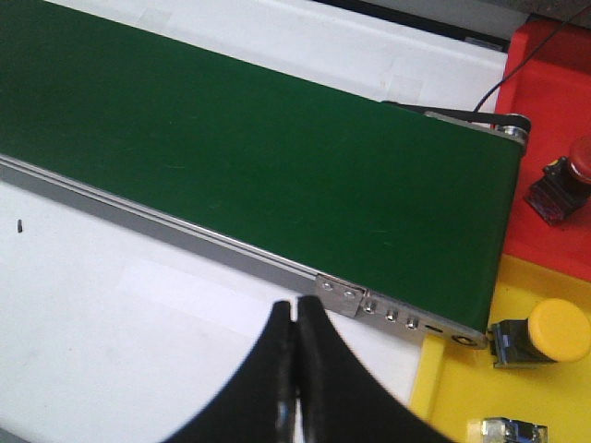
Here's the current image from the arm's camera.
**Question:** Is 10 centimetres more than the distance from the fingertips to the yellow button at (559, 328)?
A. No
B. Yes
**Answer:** A

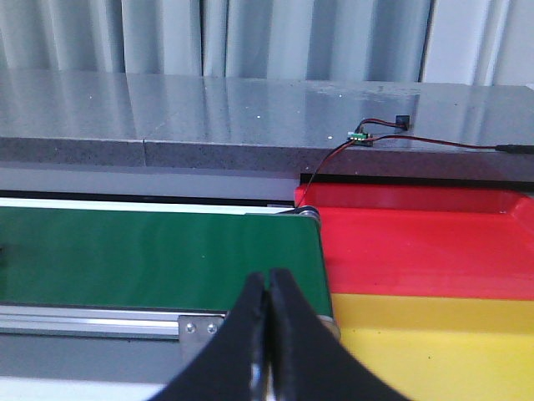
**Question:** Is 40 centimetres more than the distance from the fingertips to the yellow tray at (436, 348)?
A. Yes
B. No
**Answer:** A

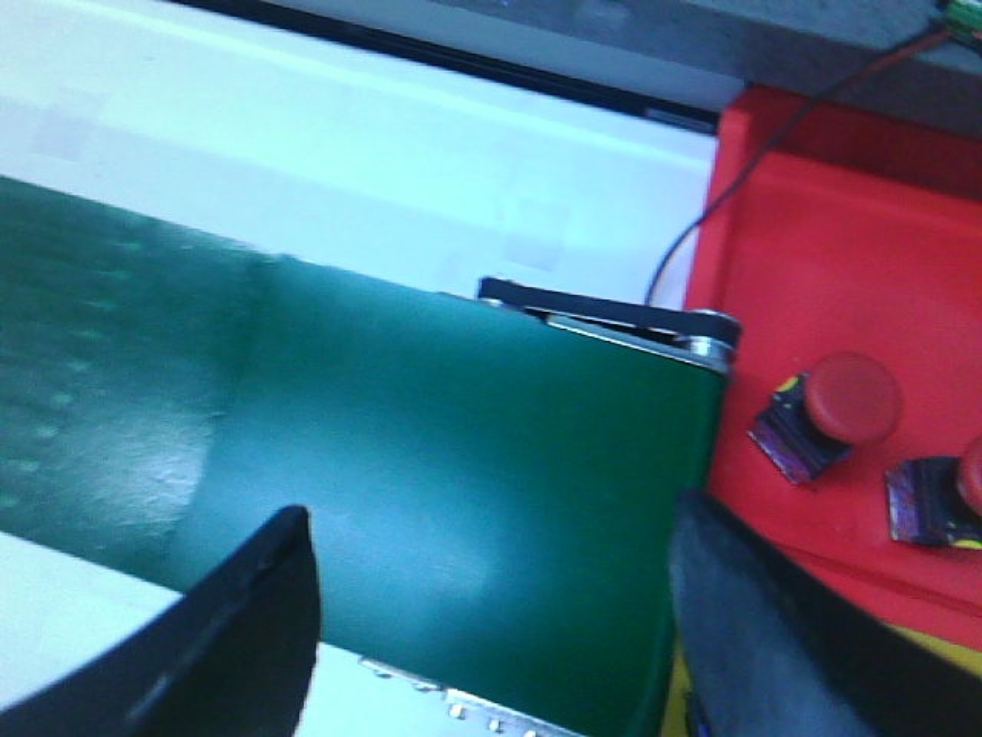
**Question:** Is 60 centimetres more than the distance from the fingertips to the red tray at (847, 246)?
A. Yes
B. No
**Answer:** A

